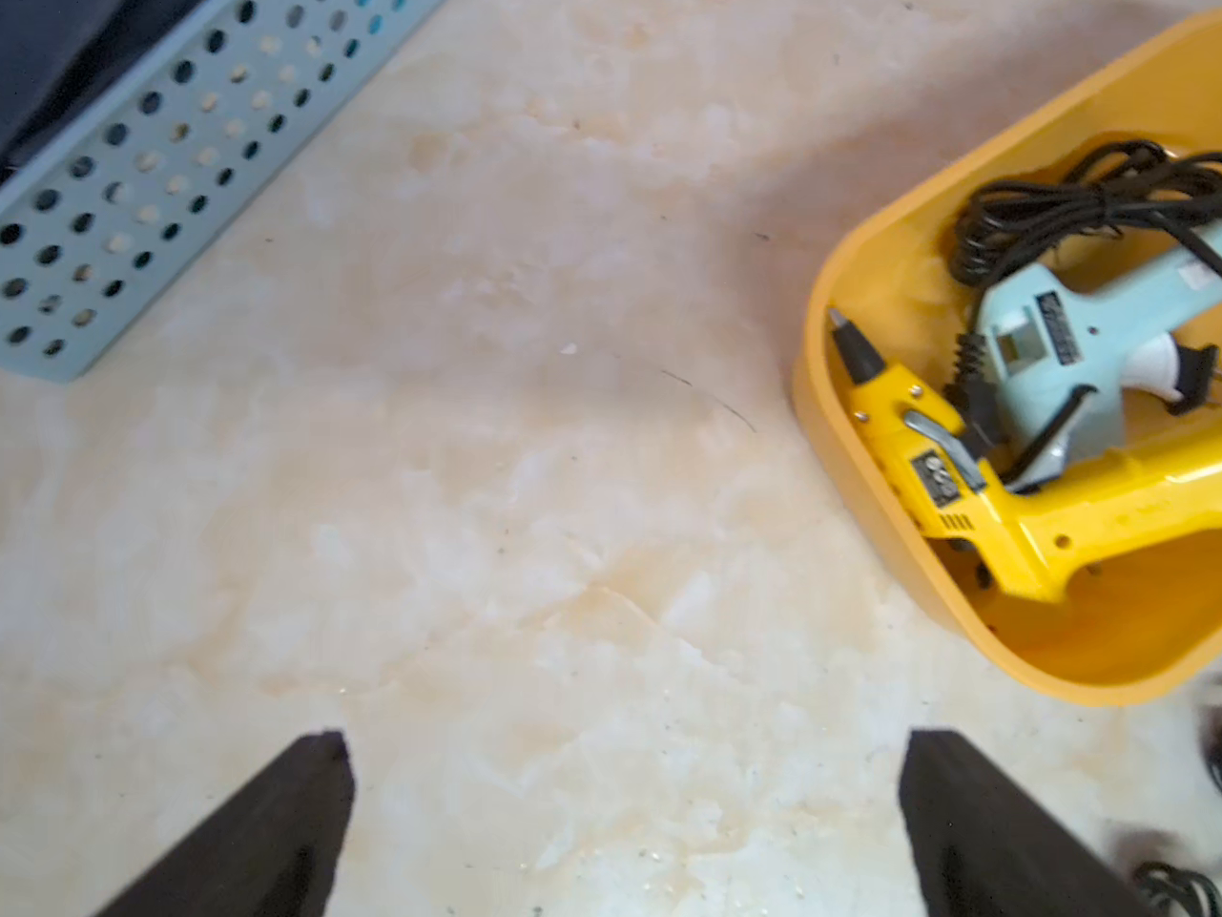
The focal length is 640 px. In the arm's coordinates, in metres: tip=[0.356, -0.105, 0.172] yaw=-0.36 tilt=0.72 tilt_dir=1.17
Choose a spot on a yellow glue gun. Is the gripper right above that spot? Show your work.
Yellow glue gun: at (1209, 474)
Going straight down, the gripper lands at: (611, 648)
Error right in the image ≈ 0.191 m
Error up in the image ≈ 0.054 m
Image right, in the arm's axes = (cos(yaw), sin(yaw)) = (cos(-0.36), sin(-0.36)) = (0.936, -0.352)
Image up, in the arm's axes = (-sin(yaw), cos(yaw)) = (0.352, 0.936)
Move = error right · image right + error up · image up = 0.191 · (0.936, -0.352) + 0.054 · (0.352, 0.936) = (0.198, -0.017) m
Target = tip + move = (0.356, -0.105) + (0.198, -0.017) = (0.554, -0.122) m
Distance to move = √(0.198² + (-0.017)²) = 0.199 m
Lined up (within 0.02 m)? 0.199 ≥ 0.02, so no
